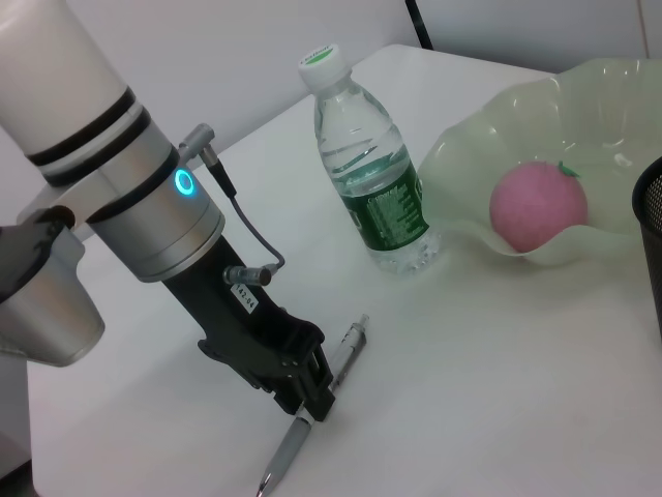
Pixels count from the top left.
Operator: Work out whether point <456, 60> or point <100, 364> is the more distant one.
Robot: Point <456, 60> is farther.
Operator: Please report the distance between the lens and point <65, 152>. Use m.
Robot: The depth is 0.279 metres.
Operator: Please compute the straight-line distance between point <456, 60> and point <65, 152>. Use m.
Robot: approx 0.572 metres
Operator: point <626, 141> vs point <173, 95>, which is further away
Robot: Looks like point <173, 95>.
